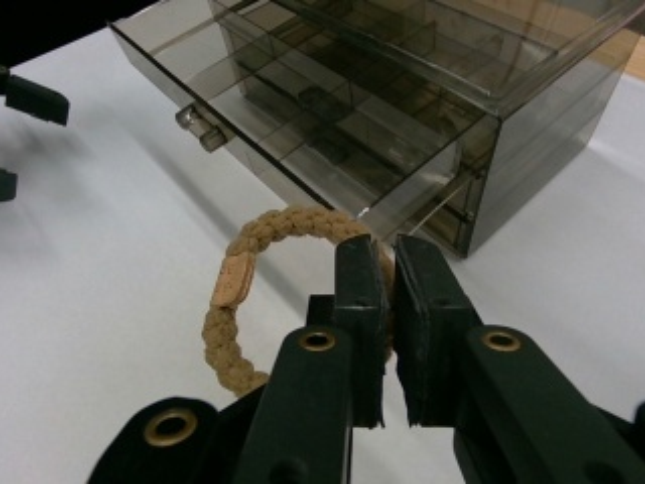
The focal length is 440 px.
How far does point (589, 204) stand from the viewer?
265mm

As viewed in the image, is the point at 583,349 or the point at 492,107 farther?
the point at 583,349

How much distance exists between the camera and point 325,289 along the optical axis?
0.254 m

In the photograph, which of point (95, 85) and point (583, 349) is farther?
point (95, 85)

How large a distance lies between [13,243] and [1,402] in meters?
0.116

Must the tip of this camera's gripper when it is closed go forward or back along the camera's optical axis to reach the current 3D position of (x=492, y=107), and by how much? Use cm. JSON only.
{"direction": "forward", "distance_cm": 5.8}

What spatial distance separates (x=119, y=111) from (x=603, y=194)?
379 mm

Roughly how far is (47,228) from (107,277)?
72 millimetres

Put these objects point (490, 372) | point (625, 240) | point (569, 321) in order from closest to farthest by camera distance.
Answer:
1. point (490, 372)
2. point (569, 321)
3. point (625, 240)

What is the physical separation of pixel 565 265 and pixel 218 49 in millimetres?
276

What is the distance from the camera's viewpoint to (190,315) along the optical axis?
25.7cm

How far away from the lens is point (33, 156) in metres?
0.363

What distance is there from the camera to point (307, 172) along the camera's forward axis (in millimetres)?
311

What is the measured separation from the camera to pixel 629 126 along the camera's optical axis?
0.298 m

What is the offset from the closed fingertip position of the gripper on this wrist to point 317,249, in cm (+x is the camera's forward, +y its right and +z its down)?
(16.1, -1.8, -0.2)

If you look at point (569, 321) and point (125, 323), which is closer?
point (569, 321)

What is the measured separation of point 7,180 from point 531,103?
29.0 cm

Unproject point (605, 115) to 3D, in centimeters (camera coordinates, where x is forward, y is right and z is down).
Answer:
(30.8, 20.7, -9.2)

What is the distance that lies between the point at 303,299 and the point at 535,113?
0.498 ft

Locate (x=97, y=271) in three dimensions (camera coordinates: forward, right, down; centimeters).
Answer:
(28.5, -14.2, 1.9)

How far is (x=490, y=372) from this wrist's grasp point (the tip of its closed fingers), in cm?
5.4

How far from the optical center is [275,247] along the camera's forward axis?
10.93 inches

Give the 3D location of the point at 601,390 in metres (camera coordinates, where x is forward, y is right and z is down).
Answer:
(0.202, 0.134, 0.071)

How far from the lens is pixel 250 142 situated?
191 mm

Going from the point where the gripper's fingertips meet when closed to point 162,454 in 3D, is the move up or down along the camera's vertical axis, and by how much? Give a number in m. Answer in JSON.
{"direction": "down", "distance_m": 0.018}

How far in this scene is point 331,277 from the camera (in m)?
0.259

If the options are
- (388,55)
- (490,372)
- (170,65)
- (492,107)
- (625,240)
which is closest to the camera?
(490,372)
